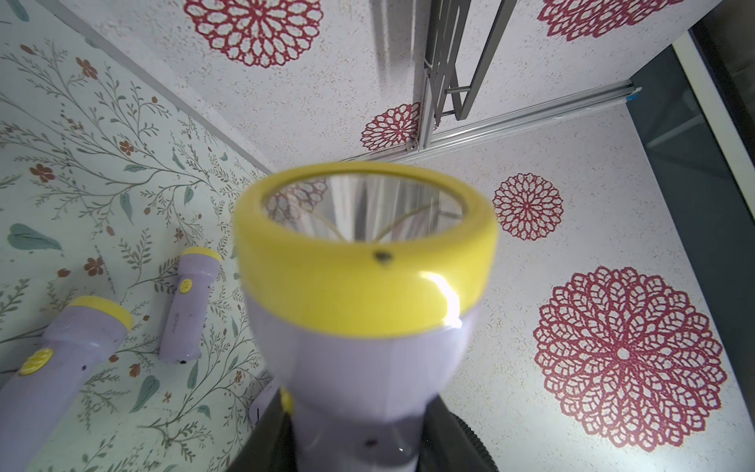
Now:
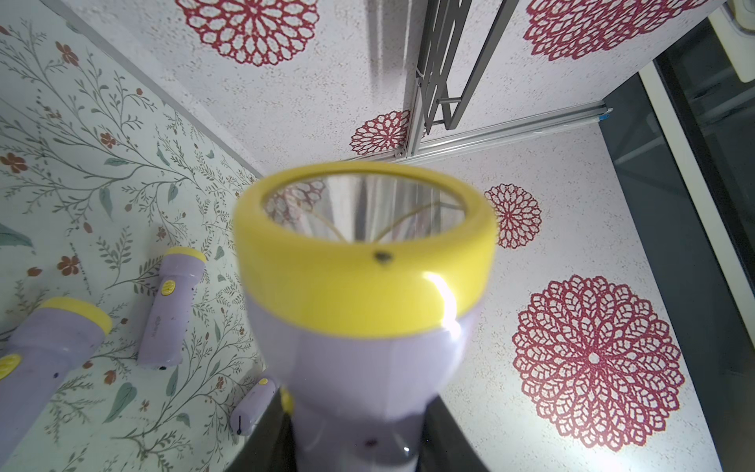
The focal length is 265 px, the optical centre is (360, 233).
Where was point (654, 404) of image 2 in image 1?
[692, 402]
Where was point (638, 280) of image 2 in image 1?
[672, 271]
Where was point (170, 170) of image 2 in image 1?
[185, 174]
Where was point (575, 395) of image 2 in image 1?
[603, 392]
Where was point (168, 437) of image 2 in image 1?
[190, 427]
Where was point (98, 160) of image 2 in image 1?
[118, 167]
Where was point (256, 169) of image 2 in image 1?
[269, 169]
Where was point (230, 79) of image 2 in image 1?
[240, 82]
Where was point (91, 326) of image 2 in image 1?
[114, 322]
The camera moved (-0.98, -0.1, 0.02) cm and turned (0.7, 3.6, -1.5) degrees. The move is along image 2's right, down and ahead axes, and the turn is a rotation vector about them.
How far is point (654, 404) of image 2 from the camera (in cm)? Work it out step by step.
Same point in image 1: (692, 402)
Lens distortion: small, but non-square pixels can throw off triangulation
Depth ≈ 60.8 cm
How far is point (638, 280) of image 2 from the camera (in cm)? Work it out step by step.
Same point in image 1: (672, 271)
Lens distortion: small
With the camera's turn undone = (672, 271) rotated by (-0.7, -3.6, 1.5) degrees = (634, 279)
Shift in x = 634 − 638 = -4 px, too small to triangulate
Depth ≈ 64.8 cm
